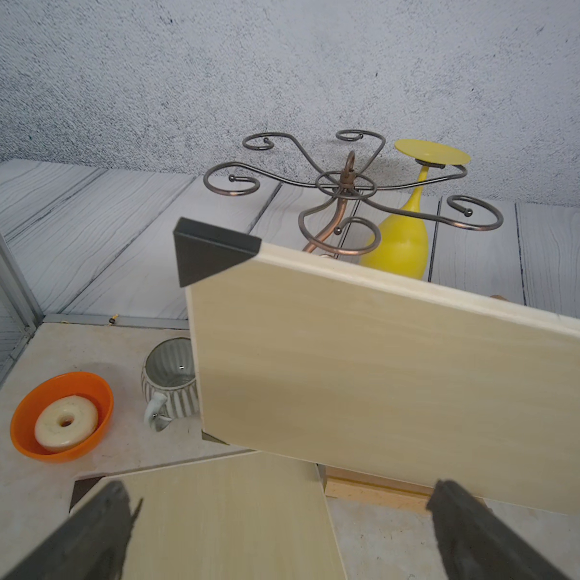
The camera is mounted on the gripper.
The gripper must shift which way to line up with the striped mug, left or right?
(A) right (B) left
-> B
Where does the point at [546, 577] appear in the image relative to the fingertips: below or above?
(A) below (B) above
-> A
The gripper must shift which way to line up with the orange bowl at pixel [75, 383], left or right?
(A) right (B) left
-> B
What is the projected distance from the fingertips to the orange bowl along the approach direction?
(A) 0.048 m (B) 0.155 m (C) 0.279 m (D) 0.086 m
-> C
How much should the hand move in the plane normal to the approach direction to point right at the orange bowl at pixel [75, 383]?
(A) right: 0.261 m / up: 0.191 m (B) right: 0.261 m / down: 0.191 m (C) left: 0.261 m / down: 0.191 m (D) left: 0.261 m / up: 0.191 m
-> C
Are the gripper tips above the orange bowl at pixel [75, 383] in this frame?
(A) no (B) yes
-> A
